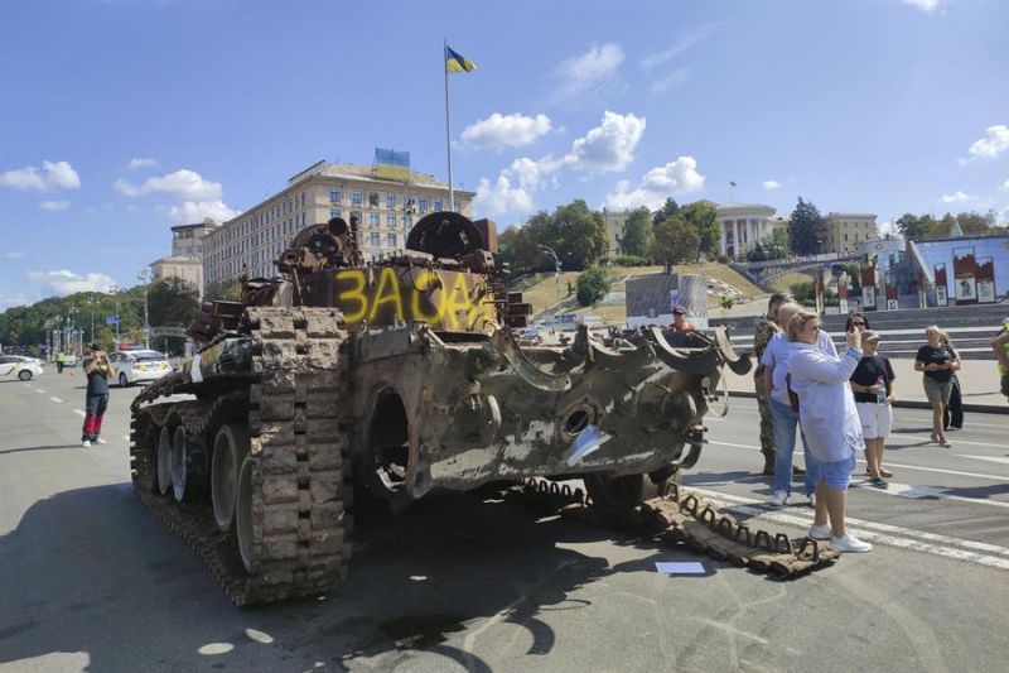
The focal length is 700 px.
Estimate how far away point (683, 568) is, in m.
4.863
